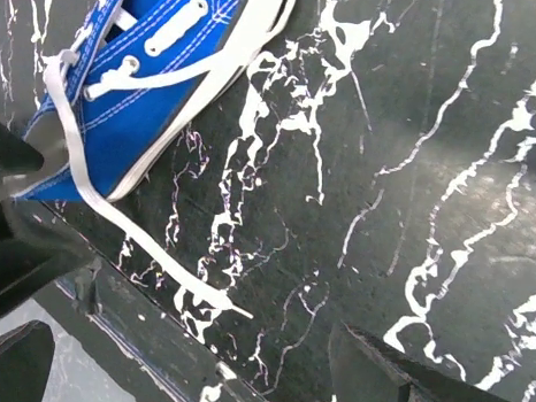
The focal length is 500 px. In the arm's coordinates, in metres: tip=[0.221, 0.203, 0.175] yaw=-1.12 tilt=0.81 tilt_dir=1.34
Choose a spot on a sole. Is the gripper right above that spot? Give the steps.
Sole: pixel (251, 25)
Spot straight below the gripper: (389, 213)
Error right in the image: about -0.072 m
Error up in the image: about 0.092 m
Image right, in the arm's axes = (cos(yaw), sin(yaw)) = (cos(-1.12), sin(-1.12)) = (0.436, -0.900)
Image up, in the arm's axes = (-sin(yaw), cos(yaw)) = (0.900, 0.436)
Move = error right * image right + error up * image up = -0.072 * (0.436, -0.900) + 0.092 * (0.900, 0.436) = (0.051, 0.105) m
Target = tip + move = (0.221, 0.203) + (0.051, 0.105) = (0.272, 0.308) m
Length of the move = sqrt(0.051^2 + 0.105^2) = 0.117 m
Lined up (within 0.02 m)? 0.117 >= 0.02, so no
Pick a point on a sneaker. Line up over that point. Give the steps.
Sneaker: pixel (167, 44)
Spot straight below the gripper: (389, 213)
Error right in the image: about -0.118 m
Error up in the image: about 0.084 m
Image right, in the arm's axes = (cos(yaw), sin(yaw)) = (cos(-1.12), sin(-1.12)) = (0.436, -0.900)
Image up, in the arm's axes = (-sin(yaw), cos(yaw)) = (0.900, 0.436)
Move = error right * image right + error up * image up = -0.118 * (0.436, -0.900) + 0.084 * (0.900, 0.436) = (0.024, 0.143) m
Target = tip + move = (0.221, 0.203) + (0.024, 0.143) = (0.245, 0.346) m
Length of the move = sqrt(0.024^2 + 0.143^2) = 0.145 m
Lined up already (within 0.02 m)? 0.145 >= 0.02, so no
